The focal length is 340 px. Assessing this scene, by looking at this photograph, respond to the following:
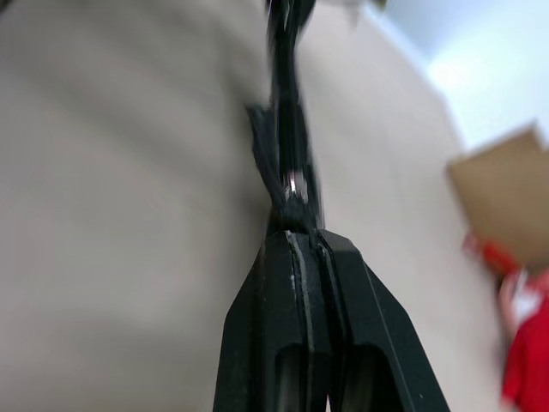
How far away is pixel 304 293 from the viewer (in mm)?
65

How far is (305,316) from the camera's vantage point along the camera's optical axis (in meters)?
0.061

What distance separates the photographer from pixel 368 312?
61 millimetres

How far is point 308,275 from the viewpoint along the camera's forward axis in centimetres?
6.9

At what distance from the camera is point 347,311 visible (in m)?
0.061

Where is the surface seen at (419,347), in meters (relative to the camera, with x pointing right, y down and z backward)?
(0.027, 0.025, -0.059)

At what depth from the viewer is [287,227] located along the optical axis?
103 mm

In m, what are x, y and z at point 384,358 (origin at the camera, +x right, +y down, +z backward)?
(0.019, 0.026, -0.056)

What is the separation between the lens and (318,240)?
0.260ft

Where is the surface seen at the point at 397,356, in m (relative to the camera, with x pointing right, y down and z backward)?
(0.022, 0.025, -0.057)

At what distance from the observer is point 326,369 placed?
0.058m

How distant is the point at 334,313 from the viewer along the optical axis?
6.2 centimetres
